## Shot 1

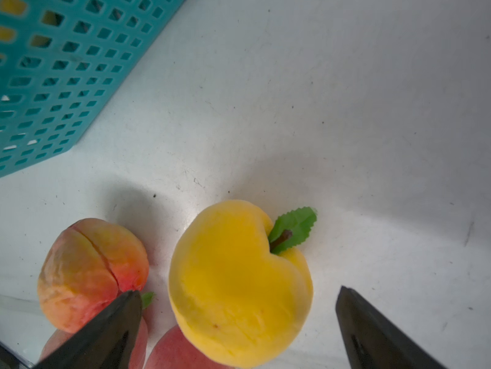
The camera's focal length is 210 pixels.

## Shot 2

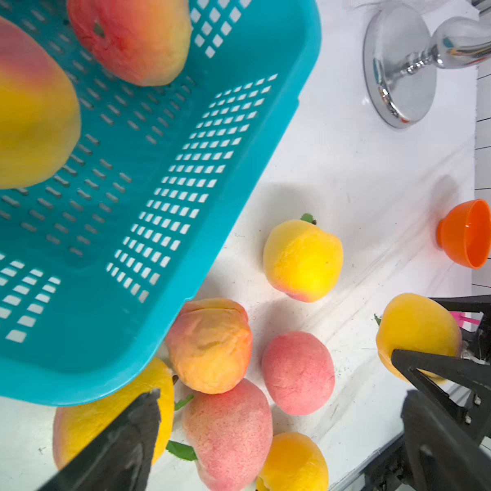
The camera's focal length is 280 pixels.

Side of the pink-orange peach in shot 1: left.
